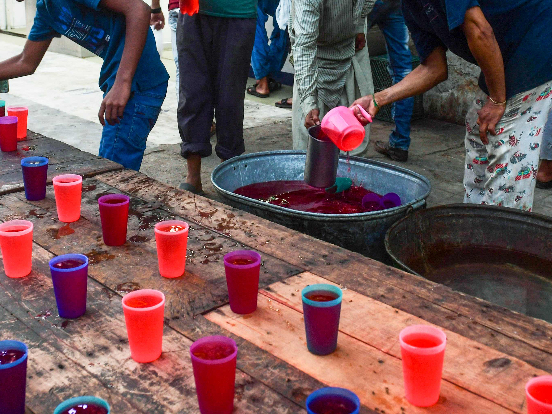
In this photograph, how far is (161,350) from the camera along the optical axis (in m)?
1.52

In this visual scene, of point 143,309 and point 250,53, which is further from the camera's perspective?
point 250,53

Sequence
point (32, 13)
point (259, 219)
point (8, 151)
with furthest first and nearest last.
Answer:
point (32, 13), point (8, 151), point (259, 219)

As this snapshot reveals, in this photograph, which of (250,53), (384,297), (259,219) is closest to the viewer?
(384,297)

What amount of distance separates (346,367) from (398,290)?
1.22ft

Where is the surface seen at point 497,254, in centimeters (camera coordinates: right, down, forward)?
(92, 20, 312)

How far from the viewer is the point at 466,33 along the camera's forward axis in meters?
2.70

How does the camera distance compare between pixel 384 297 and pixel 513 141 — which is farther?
pixel 513 141

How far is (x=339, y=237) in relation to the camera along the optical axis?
2909 millimetres

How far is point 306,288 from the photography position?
1594 mm

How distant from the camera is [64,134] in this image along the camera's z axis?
5.82 metres

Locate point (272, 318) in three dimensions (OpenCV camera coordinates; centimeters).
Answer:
(-1, 25, 167)

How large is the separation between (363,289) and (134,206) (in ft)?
2.84

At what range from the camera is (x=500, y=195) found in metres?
3.17

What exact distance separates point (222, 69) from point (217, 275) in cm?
252

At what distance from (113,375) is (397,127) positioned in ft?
13.1

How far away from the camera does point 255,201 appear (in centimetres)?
284

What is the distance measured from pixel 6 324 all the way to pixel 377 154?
12.9ft

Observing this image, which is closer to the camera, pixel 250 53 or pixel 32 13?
pixel 250 53

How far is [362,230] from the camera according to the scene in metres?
2.91

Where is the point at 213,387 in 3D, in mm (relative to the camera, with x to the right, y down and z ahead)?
(-108, 309, 1286)

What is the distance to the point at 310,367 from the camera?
1.48m

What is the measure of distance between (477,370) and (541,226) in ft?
5.55
